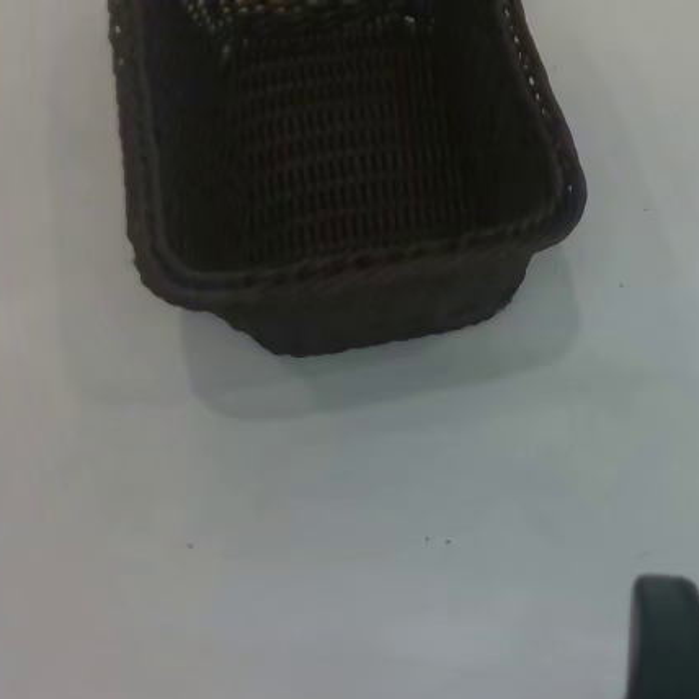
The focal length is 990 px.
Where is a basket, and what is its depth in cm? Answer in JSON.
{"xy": [353, 170], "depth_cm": 55.2}
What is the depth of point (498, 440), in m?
0.49
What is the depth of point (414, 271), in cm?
40.4
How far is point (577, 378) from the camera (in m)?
0.51
